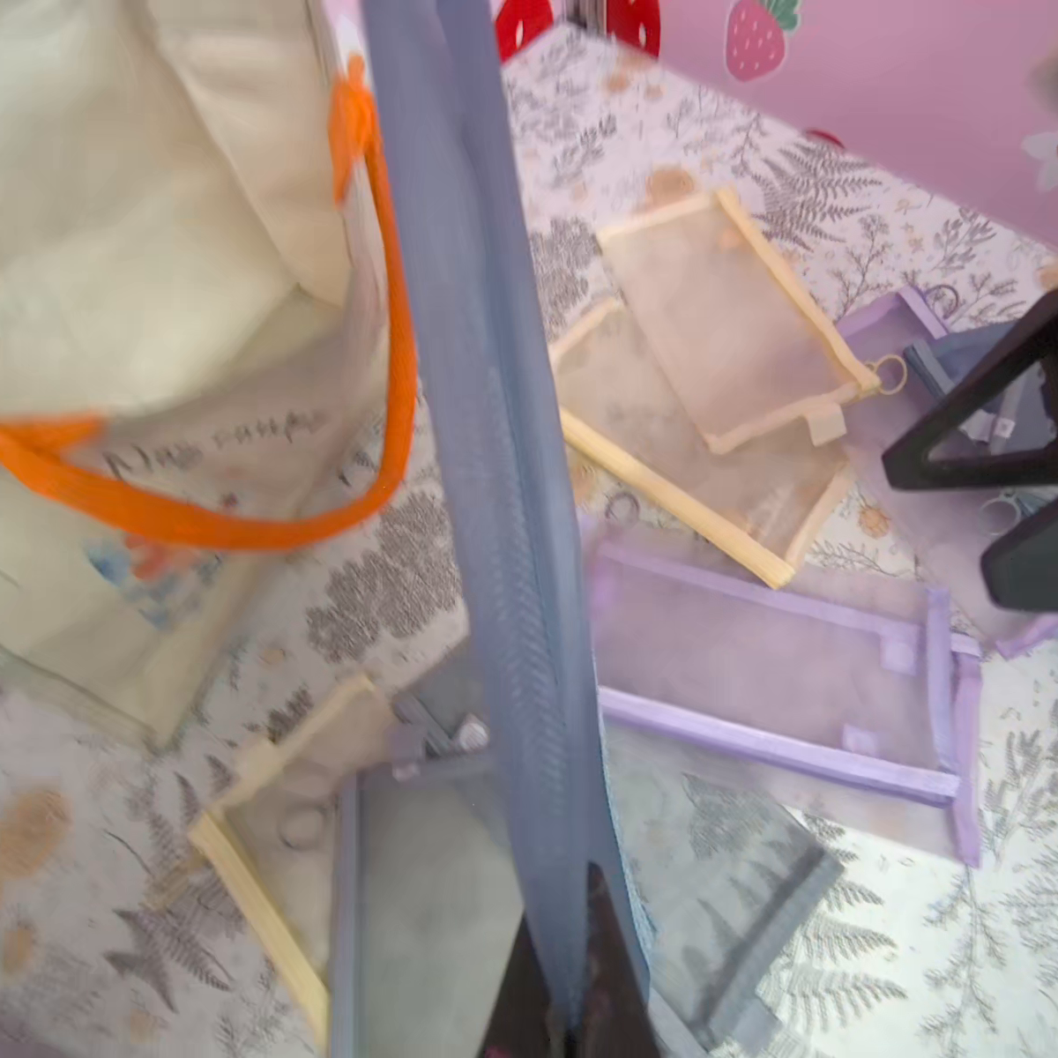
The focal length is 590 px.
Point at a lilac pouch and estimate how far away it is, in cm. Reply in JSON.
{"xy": [804, 692], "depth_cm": 33.9}
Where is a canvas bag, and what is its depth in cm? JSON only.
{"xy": [76, 270], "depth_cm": 31.4}
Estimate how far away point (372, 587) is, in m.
0.382
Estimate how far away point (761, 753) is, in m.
0.327
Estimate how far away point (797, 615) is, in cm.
35.5
